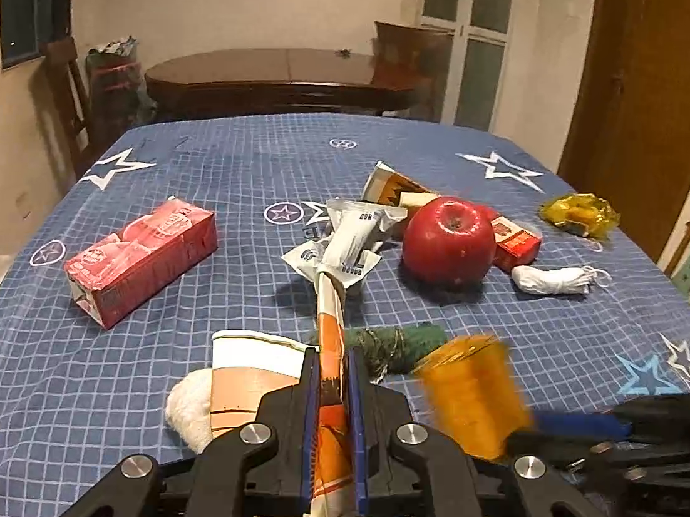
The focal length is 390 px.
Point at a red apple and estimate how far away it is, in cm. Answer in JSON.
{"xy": [450, 245], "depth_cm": 29.3}
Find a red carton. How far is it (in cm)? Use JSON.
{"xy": [130, 265], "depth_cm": 26.1}
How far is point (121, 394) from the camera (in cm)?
21.0
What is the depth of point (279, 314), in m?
0.286
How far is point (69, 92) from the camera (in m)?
1.301
